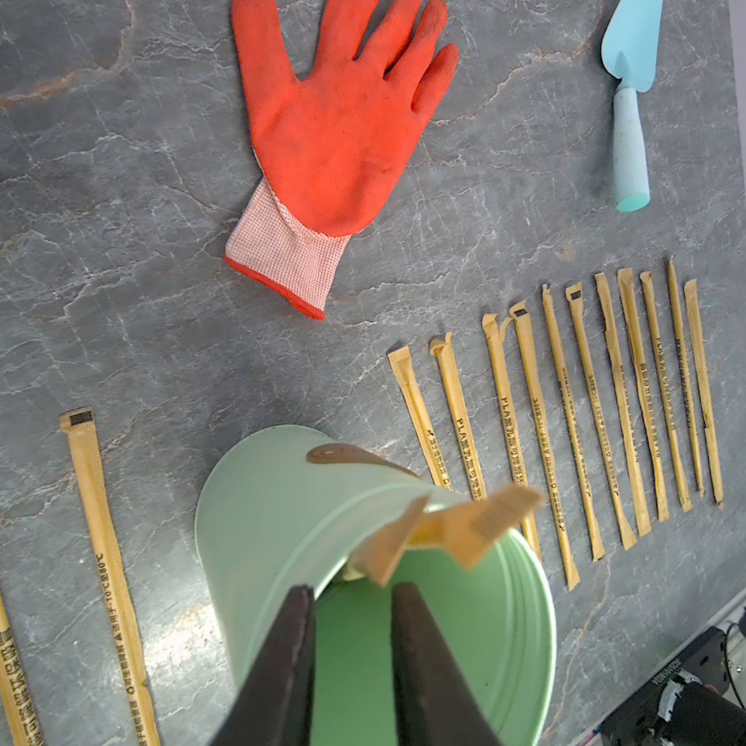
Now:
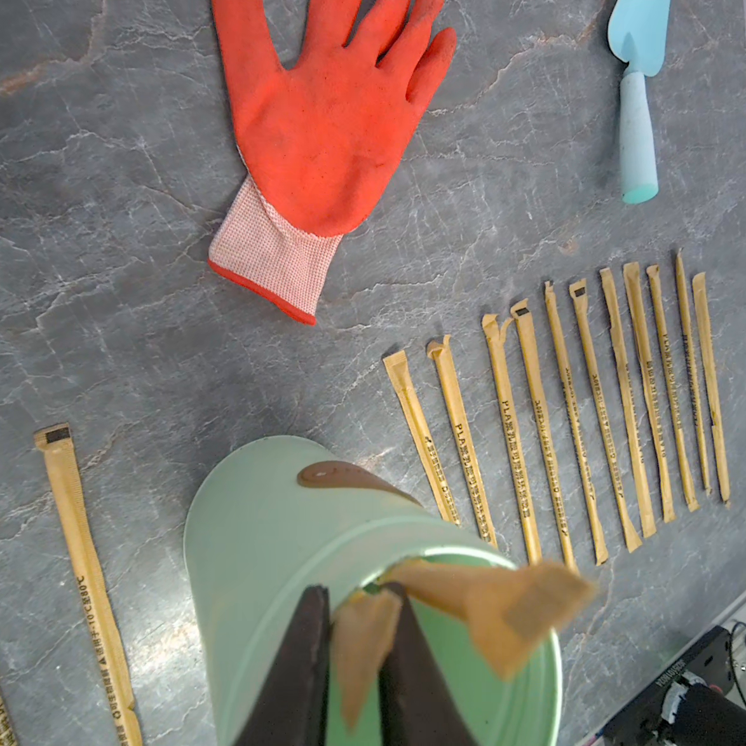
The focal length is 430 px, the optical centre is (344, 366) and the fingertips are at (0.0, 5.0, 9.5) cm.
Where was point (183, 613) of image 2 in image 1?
[195, 594]
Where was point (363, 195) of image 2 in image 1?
[370, 198]
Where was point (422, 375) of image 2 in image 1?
[425, 371]
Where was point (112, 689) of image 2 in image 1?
[127, 665]
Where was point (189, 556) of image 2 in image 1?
[201, 538]
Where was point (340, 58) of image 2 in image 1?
[350, 70]
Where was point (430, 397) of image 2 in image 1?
[432, 392]
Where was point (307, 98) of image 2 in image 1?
[319, 107]
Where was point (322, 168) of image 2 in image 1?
[332, 172]
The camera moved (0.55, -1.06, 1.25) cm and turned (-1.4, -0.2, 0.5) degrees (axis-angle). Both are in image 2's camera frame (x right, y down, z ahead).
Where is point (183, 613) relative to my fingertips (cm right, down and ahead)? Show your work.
Match in image 1: (195, 594)
Lens distortion: small
Corrected for the turn = (195, 594) rotated by (1.4, 0.2, -0.5) degrees = (200, 582)
Shift in y = 582 - 613 = -31 px
Pixels from centre = 582 - 366 = 216 px
Depth = (focal length × move down - pixels from centre × move ahead) / shift = (430 × (-1.06) - 216 × 1.25) / (-31) = (-455.8 - 270) / (-31) = -725.8 / (-31) = 23.4 cm
Right of the camera ≈ -8.8 cm
Down from the camera ≈ 12.6 cm
From the fingertips = (right, down, depth) - fingertips = (-8.8, 12.6, 23.4) - (0.0, 5.0, 9.5) = (-8.8, 7.6, 13.9) cm
Would closing now pinch that exact spot? no
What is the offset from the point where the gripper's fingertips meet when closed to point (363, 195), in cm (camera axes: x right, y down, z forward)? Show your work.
Match in image 1: (370, 198)
Lens distortion: small
Corrected for the turn = (370, 198) rotated by (1.4, 0.2, -0.5) degrees = (370, 186)
Shift in y = 186 - 195 = -9 px, too small to triangulate
Depth ≈ 26.0 cm
Right of the camera ≈ 1.1 cm
Down from the camera ≈ -9.7 cm
From the fingertips = (right, down, depth) - fingertips = (1.1, -9.7, 26.0) - (0.0, 5.0, 9.5) = (1.1, -14.7, 16.5) cm
Would closing now pinch that exact spot? no
